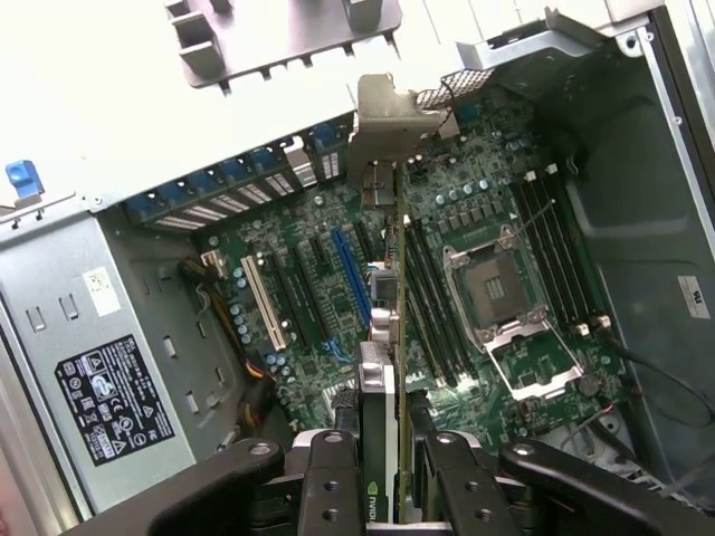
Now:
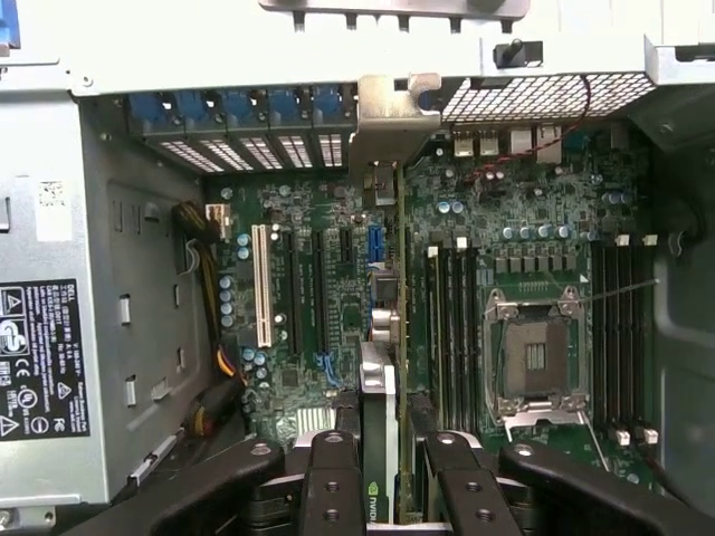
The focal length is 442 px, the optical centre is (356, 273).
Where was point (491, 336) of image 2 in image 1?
[454, 284]
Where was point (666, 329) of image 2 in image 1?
[591, 234]
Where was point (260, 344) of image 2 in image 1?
[277, 348]
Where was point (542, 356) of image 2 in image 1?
[500, 286]
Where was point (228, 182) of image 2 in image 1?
[211, 232]
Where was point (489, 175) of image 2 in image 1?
[410, 160]
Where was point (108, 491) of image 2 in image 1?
hidden
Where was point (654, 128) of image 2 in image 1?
[516, 87]
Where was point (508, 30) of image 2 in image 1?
[391, 39]
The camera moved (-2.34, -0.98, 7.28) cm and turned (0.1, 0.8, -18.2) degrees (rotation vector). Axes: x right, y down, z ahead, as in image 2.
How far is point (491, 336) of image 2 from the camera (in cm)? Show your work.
Same point in image 1: (454, 284)
Lens distortion: small
Corrected for the turn = (454, 284) rotated by (-0.1, -0.8, 18.2) degrees = (439, 314)
Disparity in x = 439 - 491 = -52 px
Pixels from centre = 439 - 356 = 83 px
Depth = (focal length * move right - pixels from centre * move ahead) / disparity = (442 * (-2.34) - 83 * 7.28) / (-52) = (-1034.28 - 604.24) / (-52) = -1638.52 / (-52) = 31.5 cm
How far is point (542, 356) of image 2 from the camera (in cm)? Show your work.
Same point in image 1: (500, 286)
Lens distortion: small
Corrected for the turn = (500, 286) rotated by (-0.1, -0.8, 18.2) degrees = (482, 330)
Disparity in x = 482 - 542 = -60 px
Pixels from centre = 482 - 356 = 126 px
Depth = (focal length * move right - pixels from centre * move ahead) / disparity = (442 * (-2.34) - 126 * 7.28) / (-60) = (-1034.28 - 917.28) / (-60) = -1951.56 / (-60) = 32.5 cm
